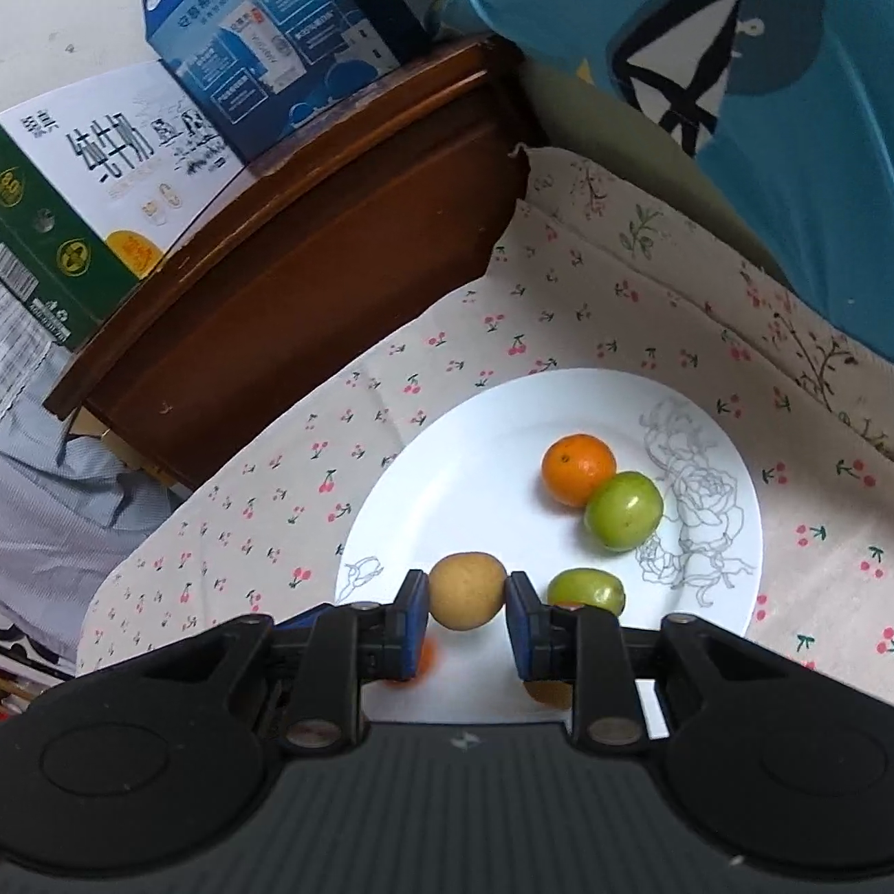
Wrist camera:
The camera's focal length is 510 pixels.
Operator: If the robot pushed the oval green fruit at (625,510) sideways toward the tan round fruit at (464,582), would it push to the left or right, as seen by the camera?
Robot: Left
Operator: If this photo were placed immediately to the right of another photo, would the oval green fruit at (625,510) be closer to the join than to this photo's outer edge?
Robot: No
